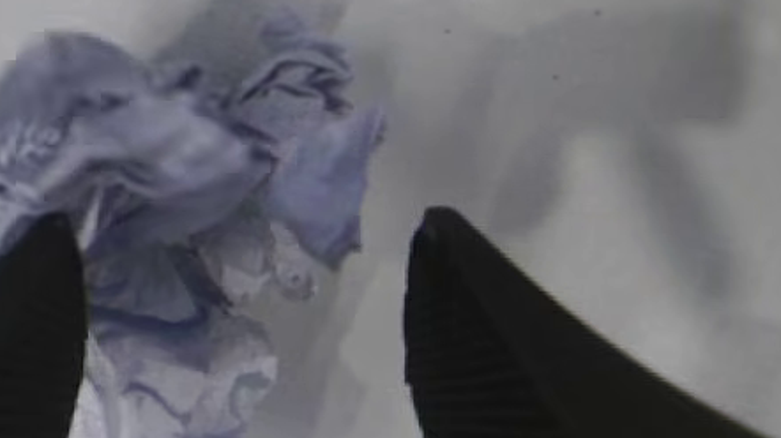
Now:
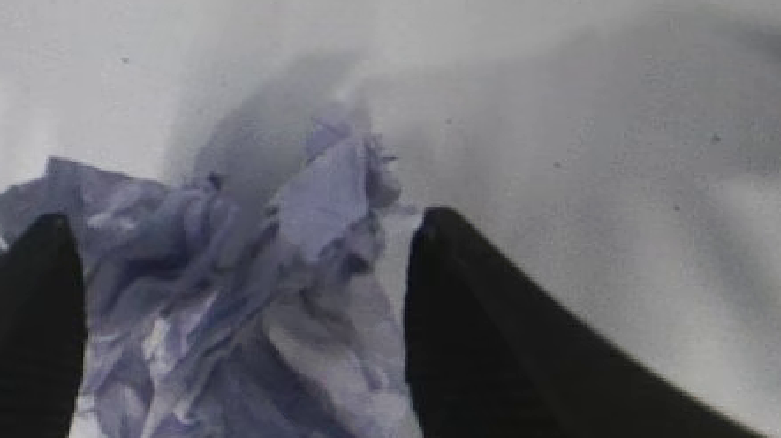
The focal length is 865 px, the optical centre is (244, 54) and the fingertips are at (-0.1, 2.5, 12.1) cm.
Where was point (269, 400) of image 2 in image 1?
[177, 272]
